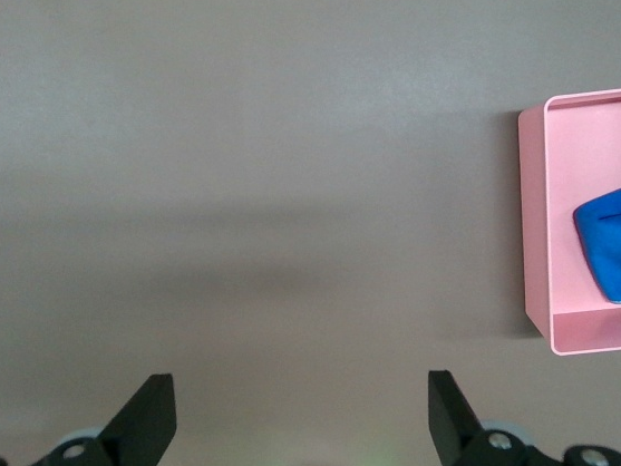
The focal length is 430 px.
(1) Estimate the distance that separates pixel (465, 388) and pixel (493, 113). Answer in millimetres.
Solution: 414 mm.
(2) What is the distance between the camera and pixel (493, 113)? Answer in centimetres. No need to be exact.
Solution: 57 cm.
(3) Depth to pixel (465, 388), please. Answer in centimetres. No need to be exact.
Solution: 66 cm.
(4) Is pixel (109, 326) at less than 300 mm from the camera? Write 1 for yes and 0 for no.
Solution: 0
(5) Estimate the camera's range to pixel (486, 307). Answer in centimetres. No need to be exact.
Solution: 63 cm.
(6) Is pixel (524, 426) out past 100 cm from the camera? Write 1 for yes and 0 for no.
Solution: 0
